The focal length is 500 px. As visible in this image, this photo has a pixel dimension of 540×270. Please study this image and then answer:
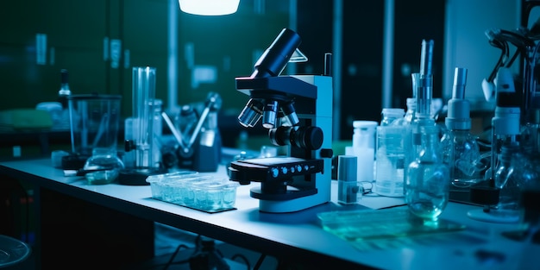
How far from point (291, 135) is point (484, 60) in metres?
3.10

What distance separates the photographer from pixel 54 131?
2525 mm

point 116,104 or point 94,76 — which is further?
point 94,76

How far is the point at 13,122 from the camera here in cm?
258

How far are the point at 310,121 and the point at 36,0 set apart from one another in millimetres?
3292

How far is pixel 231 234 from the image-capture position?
38.7 inches

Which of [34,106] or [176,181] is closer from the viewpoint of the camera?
[176,181]

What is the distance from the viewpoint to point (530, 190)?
680 mm

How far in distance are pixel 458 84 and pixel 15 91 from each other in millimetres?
3478

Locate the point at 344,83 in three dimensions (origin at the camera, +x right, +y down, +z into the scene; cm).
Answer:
(82, -57, 551)

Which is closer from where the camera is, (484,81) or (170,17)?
(484,81)

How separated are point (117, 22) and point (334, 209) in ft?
11.7

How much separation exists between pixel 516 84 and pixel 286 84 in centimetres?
70

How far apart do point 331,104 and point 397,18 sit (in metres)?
4.16

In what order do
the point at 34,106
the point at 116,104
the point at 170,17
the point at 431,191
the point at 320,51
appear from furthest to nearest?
the point at 320,51, the point at 170,17, the point at 34,106, the point at 116,104, the point at 431,191

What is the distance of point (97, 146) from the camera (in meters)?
1.97

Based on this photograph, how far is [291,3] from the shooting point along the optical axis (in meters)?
5.66

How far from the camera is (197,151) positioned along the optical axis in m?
1.78

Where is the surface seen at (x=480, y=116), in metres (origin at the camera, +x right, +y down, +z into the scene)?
(1.01, -0.09, 2.41)

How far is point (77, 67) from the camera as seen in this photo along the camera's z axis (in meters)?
4.05

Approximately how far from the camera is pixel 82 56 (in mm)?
4066

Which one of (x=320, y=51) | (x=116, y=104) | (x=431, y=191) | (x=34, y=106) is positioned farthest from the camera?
(x=320, y=51)

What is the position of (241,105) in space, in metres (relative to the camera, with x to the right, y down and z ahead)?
(-0.30, -0.31, 5.29)
